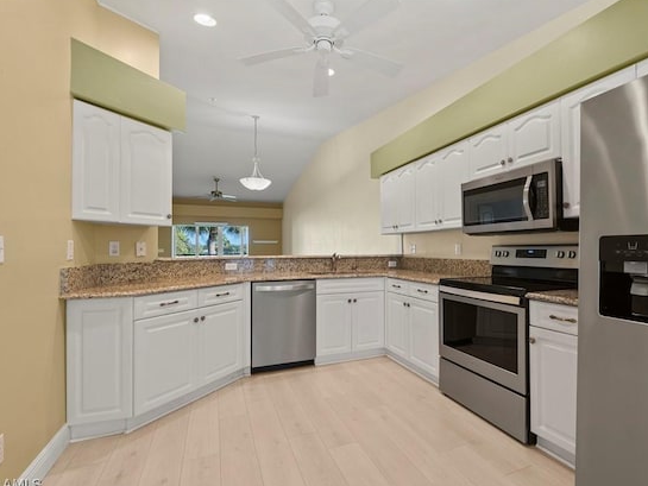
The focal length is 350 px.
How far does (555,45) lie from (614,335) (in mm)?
1823

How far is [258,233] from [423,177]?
25.4 feet

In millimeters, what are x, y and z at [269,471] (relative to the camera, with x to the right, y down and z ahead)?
(-291, 1231, 1870)

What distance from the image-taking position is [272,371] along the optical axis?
3364 mm

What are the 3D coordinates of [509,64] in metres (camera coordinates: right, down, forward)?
(1.61, -1.55, 2.94)

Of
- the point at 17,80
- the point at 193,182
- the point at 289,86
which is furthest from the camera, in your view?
the point at 193,182

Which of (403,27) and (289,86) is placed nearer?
(403,27)

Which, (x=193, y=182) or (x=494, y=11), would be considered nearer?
(x=494, y=11)

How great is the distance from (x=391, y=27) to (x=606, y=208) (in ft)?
7.39

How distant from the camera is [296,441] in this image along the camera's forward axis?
84.6 inches

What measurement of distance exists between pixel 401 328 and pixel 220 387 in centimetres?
175

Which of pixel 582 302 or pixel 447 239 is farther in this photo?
pixel 447 239

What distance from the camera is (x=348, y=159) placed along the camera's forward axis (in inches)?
226

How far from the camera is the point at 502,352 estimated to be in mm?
2184

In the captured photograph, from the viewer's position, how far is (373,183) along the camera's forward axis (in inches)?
194

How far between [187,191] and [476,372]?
8.43 metres

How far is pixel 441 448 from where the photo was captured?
2018 millimetres

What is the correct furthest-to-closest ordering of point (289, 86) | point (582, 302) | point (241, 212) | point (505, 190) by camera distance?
point (241, 212) → point (289, 86) → point (505, 190) → point (582, 302)

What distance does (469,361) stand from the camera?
245 cm

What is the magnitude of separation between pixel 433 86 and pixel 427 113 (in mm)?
288

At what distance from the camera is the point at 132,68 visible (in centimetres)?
258

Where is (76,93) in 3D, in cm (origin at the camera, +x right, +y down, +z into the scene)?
(-157, -95, 229)

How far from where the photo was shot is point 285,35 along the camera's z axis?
2.97 m
